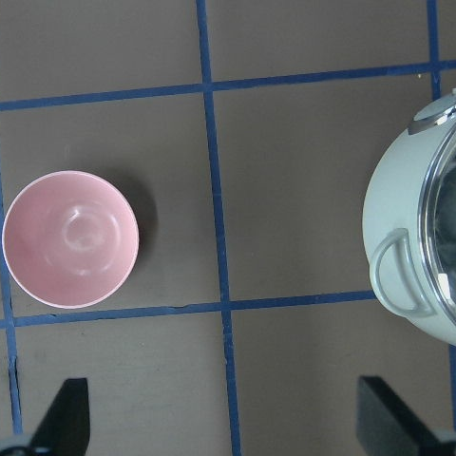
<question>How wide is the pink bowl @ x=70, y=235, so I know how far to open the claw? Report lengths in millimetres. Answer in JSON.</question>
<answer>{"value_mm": 133}</answer>
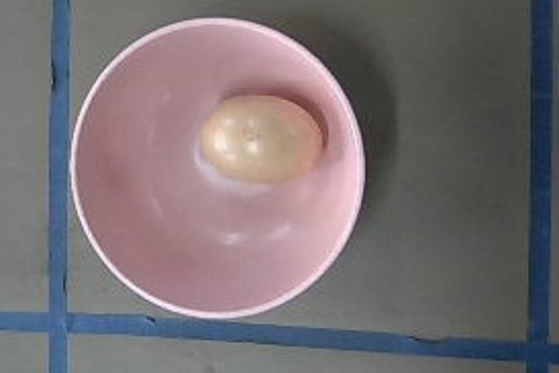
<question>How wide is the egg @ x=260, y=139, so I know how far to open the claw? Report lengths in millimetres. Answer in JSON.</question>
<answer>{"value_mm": 40}</answer>
